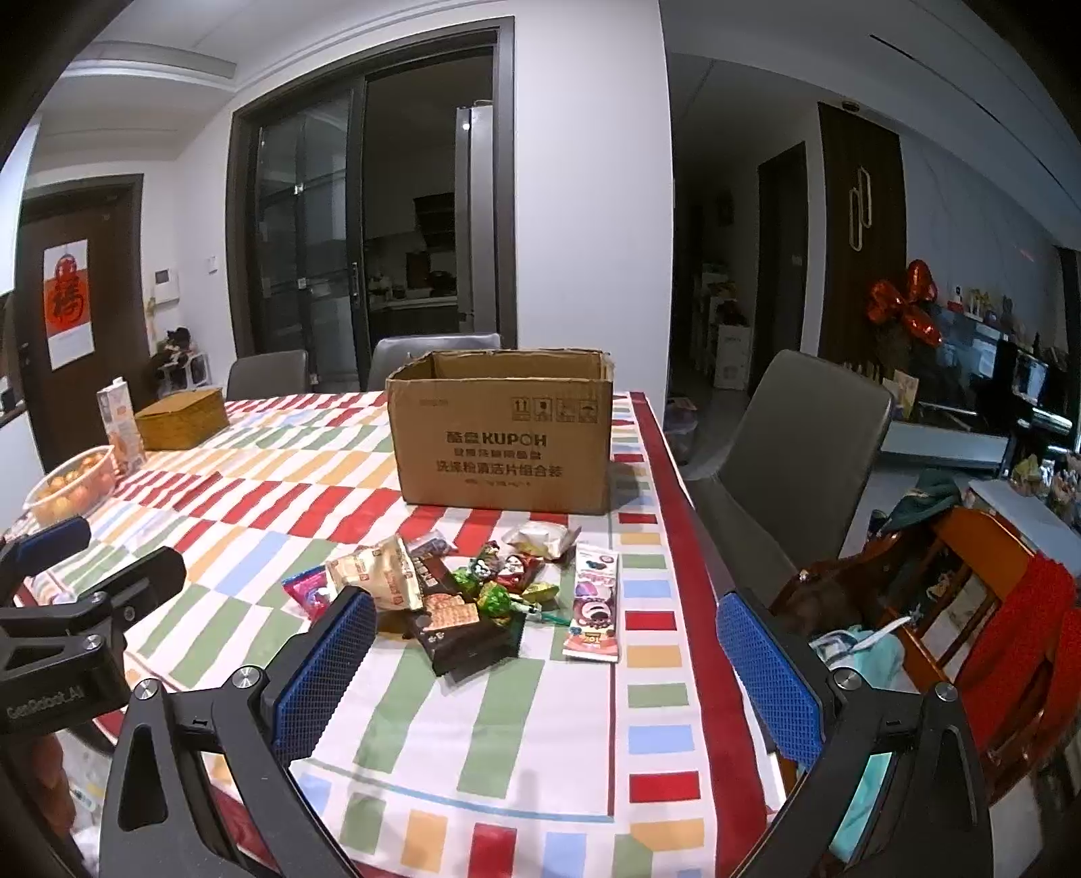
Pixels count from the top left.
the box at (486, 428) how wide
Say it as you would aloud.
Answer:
twenty-three centimetres
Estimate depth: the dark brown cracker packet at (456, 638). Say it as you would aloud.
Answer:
twenty-six centimetres
